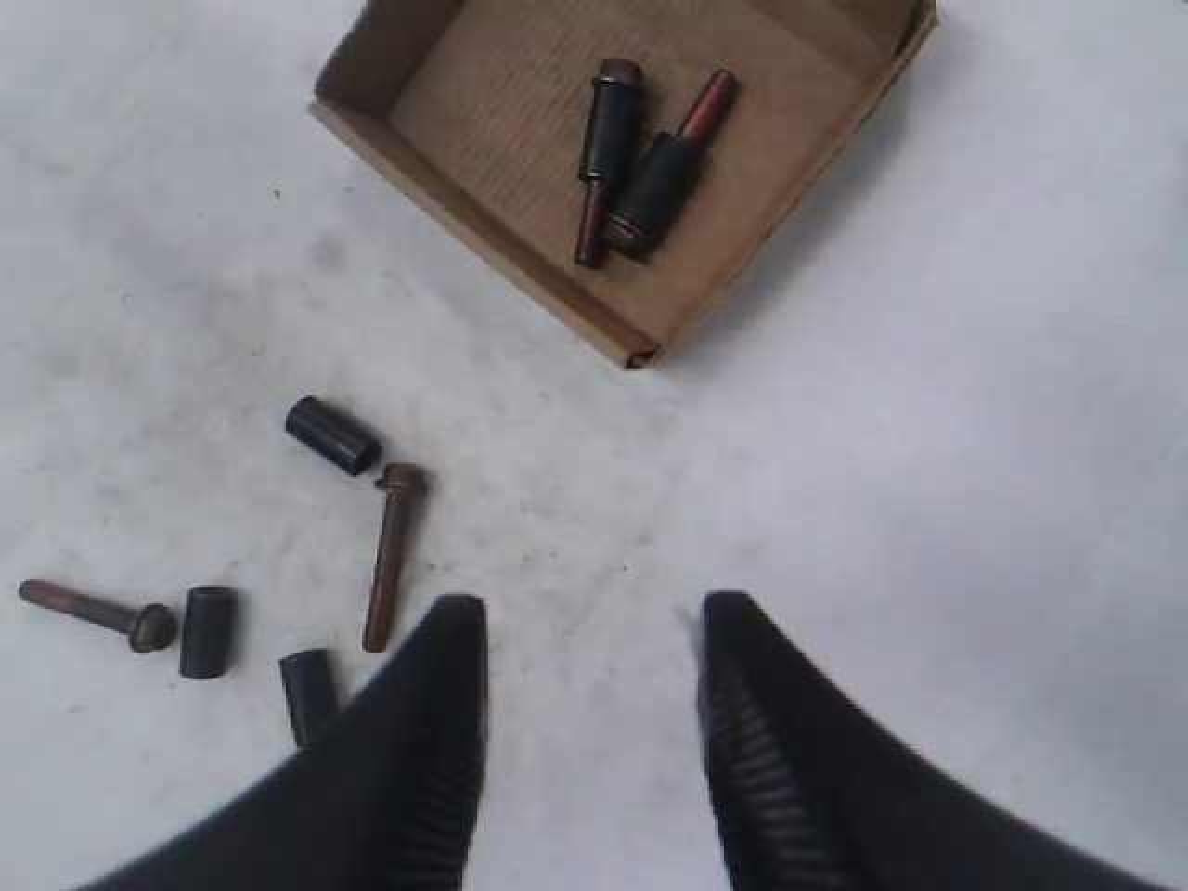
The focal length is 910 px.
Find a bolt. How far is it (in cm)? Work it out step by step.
Position in the image: (392, 554)
Edge pixels: (386, 643), (404, 463)
Span in pixels = sqrt((404 - 386)^2 + (643 - 463)^2) = 181 px
Actual span: about 7.1 cm
Depth = focal length * actual span / span in pixels = 910 * 7.1 / 181 = 35.7 cm
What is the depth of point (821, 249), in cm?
32.7
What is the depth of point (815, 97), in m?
0.33
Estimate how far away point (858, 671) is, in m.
0.32
